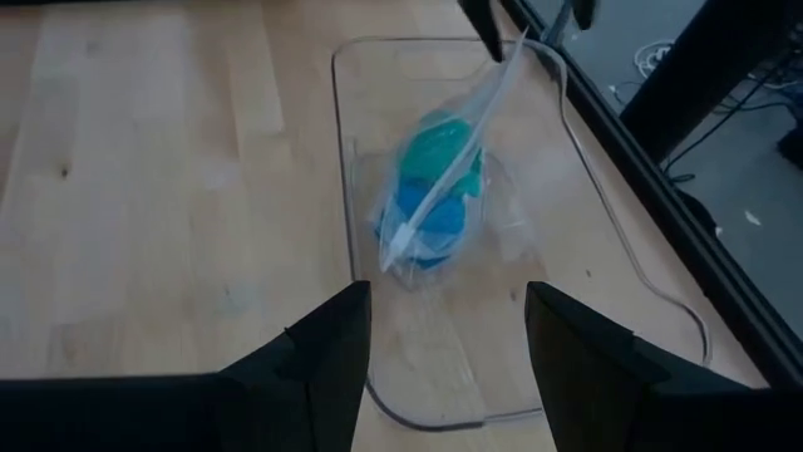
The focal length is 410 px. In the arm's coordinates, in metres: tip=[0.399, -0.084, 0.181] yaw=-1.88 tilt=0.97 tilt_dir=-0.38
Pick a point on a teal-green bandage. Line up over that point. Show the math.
Teal-green bandage: at (438, 153)
Where the gripper would land: (389, 422)
Offset right in the image ≈ 0.022 m
Offset up in the image ≈ 0.155 m
Image right, in the arm's axes = (cos(yaw), sin(yaw)) = (cos(-1.88), sin(-1.88)) = (-0.304, -0.953)
Image up, in the arm's axes = (-sin(yaw), cos(yaw)) = (0.953, -0.304)
Move = offset right × image right + offset up × image up = 0.022 × (-0.304, -0.953) + 0.155 × (0.953, -0.304) = (0.141, -0.068) m
New position = tip + move = (0.399, -0.084) + (0.141, -0.068) = (0.540, -0.152) m
Length of the move = √(0.141² + (-0.068)²) = 0.157 m
Already lined up (within 0.02 m)? 0.157 ≥ 0.02, so no
